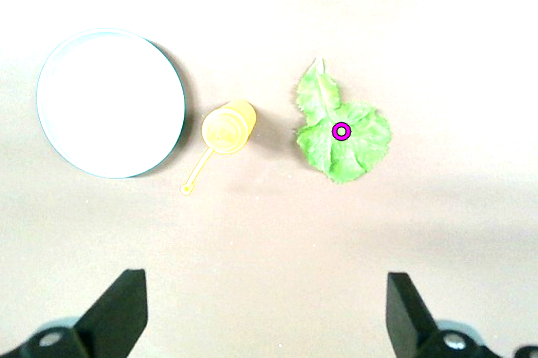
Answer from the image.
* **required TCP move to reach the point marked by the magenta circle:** 7.3 cm right; 1.5 cm up; 39.8 cm forward
